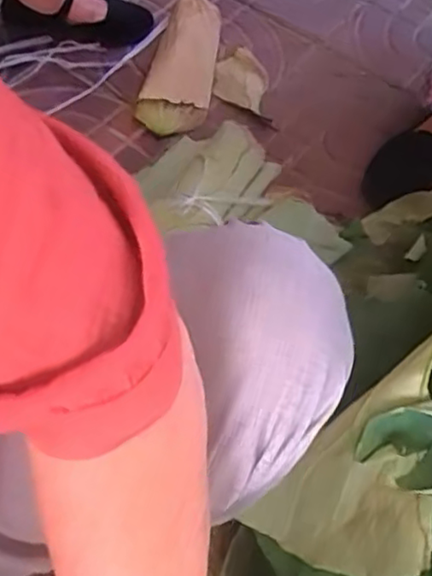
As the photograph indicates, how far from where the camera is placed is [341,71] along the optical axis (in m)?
1.005

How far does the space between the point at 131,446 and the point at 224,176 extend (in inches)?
20.74

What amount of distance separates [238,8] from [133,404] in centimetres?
94.4

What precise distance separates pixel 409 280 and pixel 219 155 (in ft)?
0.867

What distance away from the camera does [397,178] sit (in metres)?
0.863

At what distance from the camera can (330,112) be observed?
0.943 meters

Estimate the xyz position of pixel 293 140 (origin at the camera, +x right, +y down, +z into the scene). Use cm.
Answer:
(11.1, -21.2, 90.2)

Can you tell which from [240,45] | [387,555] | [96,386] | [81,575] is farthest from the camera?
[240,45]

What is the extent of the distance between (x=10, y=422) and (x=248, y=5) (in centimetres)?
96.7

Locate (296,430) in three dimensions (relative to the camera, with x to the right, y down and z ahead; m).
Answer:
(0.040, 0.069, 0.332)

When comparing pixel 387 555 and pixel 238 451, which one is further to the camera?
pixel 387 555

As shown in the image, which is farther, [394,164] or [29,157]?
[394,164]

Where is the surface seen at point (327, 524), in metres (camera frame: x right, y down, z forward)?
(0.088, 0.183, 0.536)

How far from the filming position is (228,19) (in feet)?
3.346

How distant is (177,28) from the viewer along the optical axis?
37.51 inches

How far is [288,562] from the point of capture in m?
0.561

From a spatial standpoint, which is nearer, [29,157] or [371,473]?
[29,157]

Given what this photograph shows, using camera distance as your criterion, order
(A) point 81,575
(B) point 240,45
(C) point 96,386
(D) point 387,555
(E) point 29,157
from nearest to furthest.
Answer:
(E) point 29,157 → (C) point 96,386 → (A) point 81,575 → (D) point 387,555 → (B) point 240,45

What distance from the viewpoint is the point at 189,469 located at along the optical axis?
28.3cm

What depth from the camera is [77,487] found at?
0.269 m

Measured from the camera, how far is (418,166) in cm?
85.8

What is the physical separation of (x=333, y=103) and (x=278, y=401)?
741 millimetres
